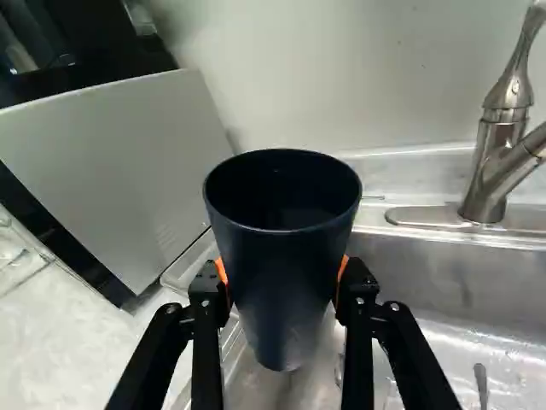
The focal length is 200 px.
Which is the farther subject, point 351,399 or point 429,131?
point 429,131

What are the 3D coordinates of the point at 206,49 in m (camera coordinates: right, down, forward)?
(-0.168, -0.367, 0.453)

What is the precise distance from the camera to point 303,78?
1.327ft

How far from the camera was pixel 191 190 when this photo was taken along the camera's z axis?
41.6cm

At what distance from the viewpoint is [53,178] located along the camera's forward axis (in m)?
0.245

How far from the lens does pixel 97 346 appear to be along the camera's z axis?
0.364m

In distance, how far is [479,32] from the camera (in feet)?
0.891

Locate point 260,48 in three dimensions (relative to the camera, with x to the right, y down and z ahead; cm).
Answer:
(-4.0, -33.1, 40.6)

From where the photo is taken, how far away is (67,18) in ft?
0.848

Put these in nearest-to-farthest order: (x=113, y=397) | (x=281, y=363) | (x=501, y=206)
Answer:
(x=113, y=397) → (x=281, y=363) → (x=501, y=206)

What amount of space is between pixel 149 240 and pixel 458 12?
583 millimetres

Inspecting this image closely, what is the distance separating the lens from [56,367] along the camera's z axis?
1.128 feet

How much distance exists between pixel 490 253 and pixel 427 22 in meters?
0.349

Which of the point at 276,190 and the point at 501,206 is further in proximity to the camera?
the point at 501,206

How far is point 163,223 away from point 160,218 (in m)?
0.011

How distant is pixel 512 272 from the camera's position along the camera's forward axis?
0.285 m

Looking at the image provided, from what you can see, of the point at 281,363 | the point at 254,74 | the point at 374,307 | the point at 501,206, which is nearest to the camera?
the point at 374,307

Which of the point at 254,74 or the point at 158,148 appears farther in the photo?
the point at 254,74

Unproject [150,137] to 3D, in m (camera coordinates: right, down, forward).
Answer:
(-0.218, -0.127, 0.341)

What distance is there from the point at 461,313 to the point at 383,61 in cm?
45.5

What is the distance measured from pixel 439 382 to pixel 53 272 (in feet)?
2.838

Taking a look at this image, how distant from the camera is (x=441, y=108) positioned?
1.124 ft

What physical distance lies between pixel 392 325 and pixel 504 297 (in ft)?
1.162
